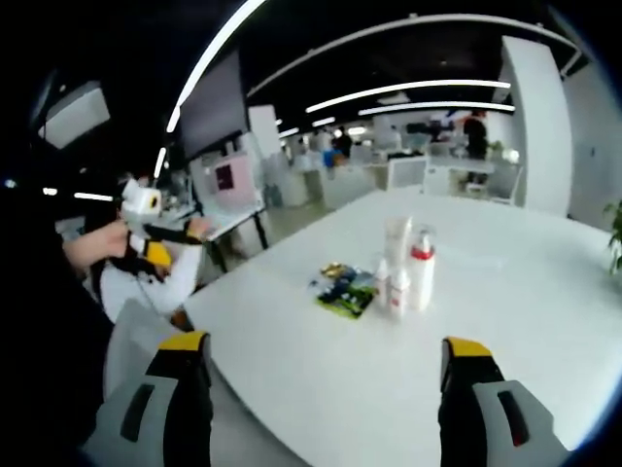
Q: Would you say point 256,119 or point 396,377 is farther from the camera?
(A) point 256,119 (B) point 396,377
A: (A)
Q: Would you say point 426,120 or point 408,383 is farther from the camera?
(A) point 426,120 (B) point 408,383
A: (A)
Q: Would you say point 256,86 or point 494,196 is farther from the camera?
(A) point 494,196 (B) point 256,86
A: (B)
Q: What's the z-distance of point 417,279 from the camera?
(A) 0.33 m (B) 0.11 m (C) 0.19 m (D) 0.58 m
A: (A)
